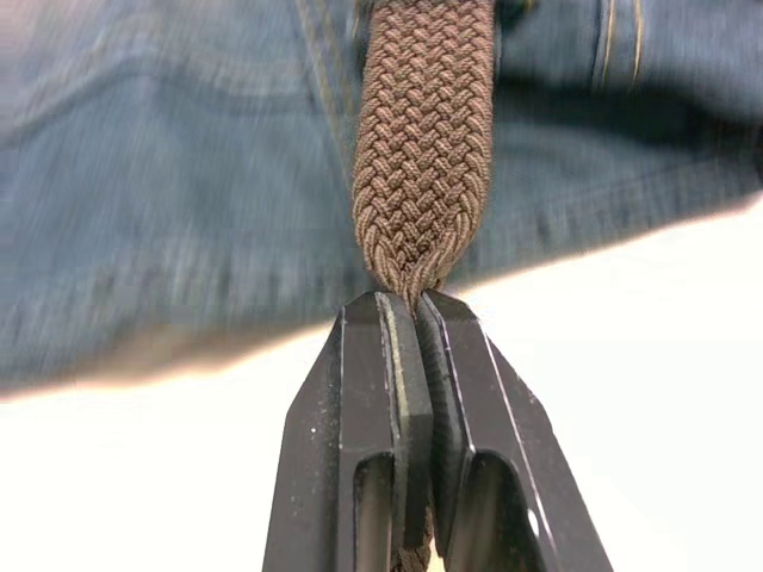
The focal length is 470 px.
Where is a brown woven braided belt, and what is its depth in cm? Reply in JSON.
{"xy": [422, 155], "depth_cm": 9.8}
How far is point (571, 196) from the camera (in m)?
0.159
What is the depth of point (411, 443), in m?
0.062
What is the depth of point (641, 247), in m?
0.182
